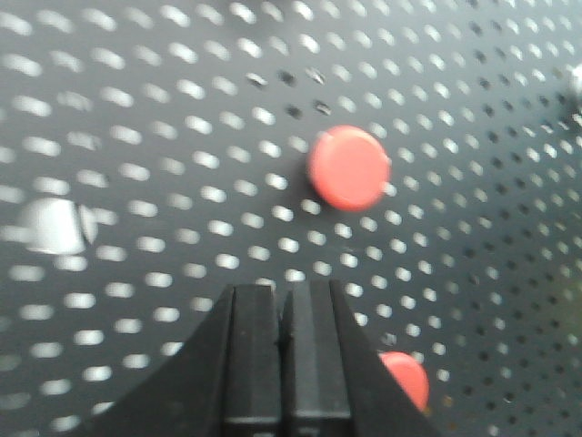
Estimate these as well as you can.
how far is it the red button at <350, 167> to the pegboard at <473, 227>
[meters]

0.104 meters

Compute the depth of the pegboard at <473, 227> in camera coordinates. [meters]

0.268 meters

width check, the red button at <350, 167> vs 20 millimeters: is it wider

Yes

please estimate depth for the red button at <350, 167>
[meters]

0.212 meters

